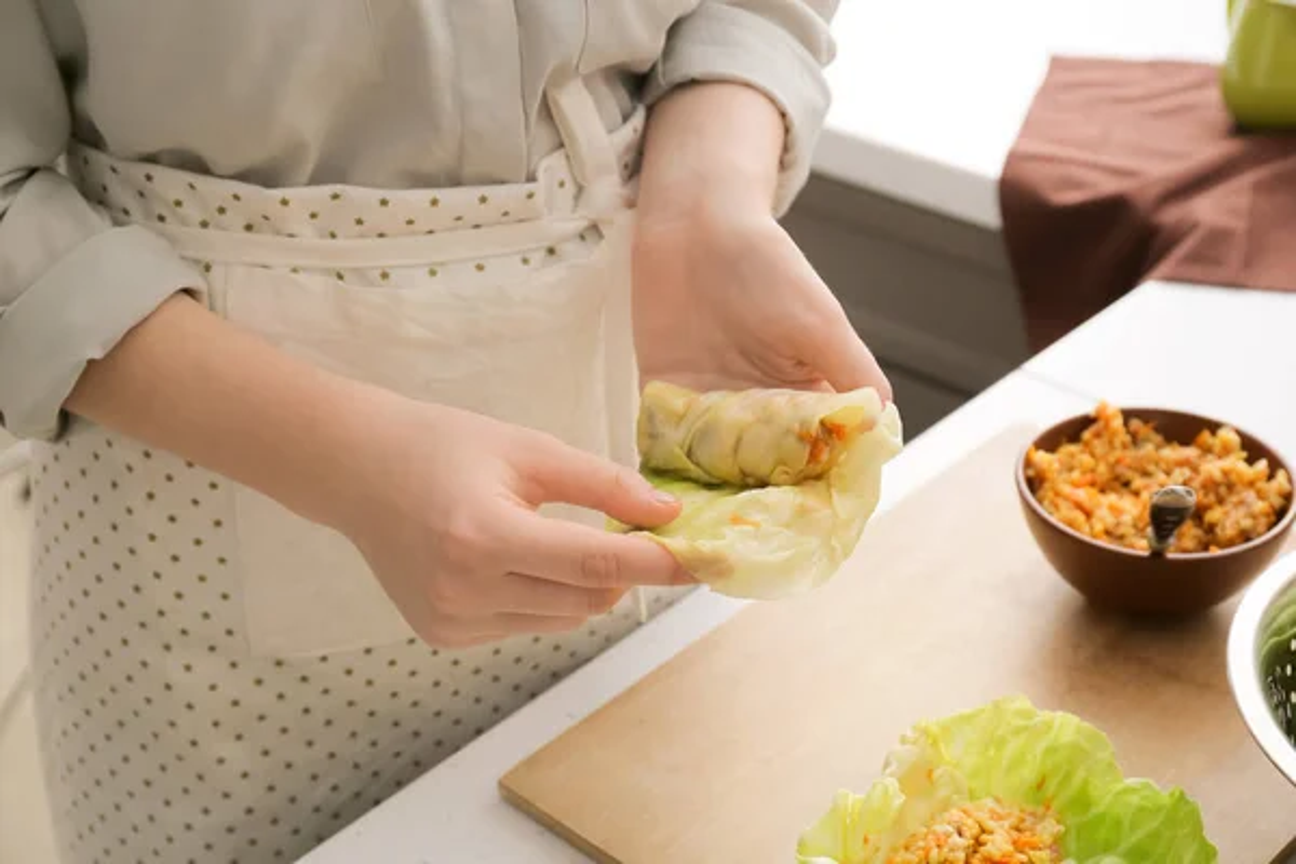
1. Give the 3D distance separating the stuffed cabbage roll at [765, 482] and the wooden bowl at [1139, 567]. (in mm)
My estimate is 197 millimeters.
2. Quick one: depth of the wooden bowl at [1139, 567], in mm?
The depth is 1103 millimeters.
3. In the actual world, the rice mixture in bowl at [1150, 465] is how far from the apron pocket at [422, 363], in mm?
My estimate is 383 millimeters.
